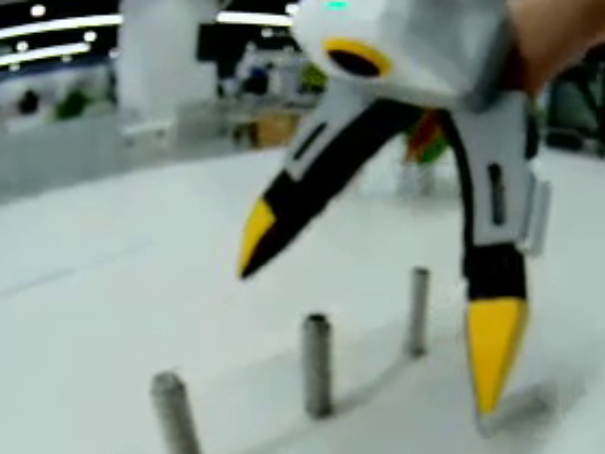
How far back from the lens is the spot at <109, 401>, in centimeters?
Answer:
That's 24.4cm.
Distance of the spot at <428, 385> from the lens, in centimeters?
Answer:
24.9cm or so.
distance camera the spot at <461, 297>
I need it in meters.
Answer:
0.364m.
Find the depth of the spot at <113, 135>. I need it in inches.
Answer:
Around 42.2in.
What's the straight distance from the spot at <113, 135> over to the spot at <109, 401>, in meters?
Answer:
0.963m
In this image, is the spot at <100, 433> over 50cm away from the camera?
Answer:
nope
